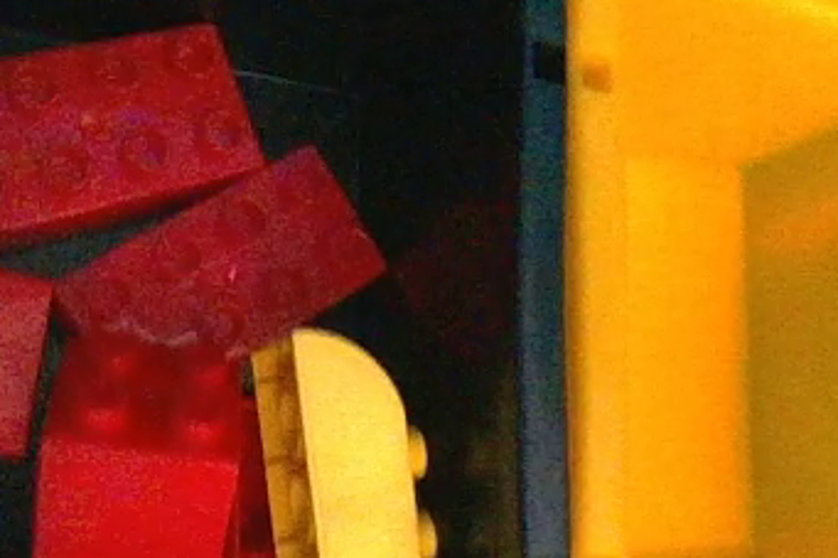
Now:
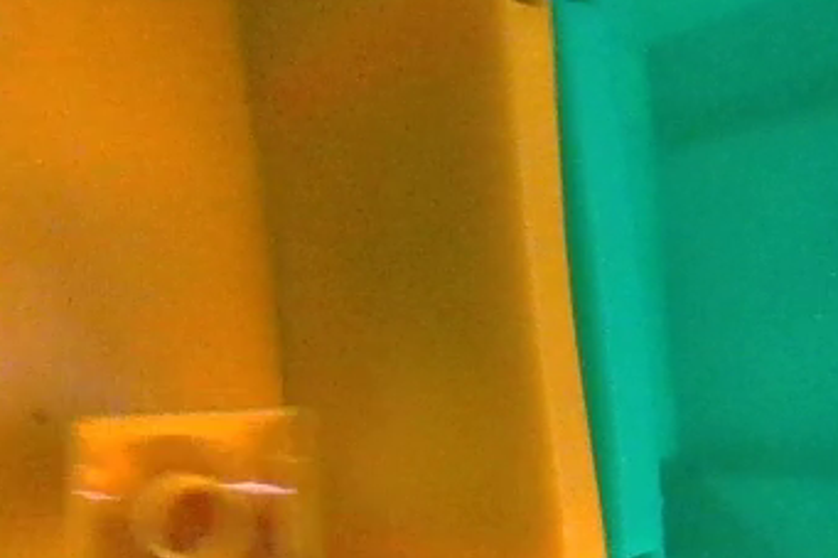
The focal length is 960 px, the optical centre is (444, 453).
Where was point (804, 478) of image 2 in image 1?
out of view
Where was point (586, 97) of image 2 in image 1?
out of view
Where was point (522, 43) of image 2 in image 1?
out of view
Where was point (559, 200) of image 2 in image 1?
out of view
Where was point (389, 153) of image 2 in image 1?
out of view
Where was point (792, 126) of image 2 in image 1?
out of view
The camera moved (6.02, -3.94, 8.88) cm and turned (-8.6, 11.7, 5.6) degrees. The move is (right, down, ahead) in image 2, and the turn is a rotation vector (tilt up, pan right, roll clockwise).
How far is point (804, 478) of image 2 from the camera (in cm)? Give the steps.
Same point in image 1: out of view, so can't triangulate
Depth ≈ 24.0 cm
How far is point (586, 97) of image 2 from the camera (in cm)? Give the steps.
Same point in image 1: out of view, so can't triangulate
Depth ≈ 13.9 cm
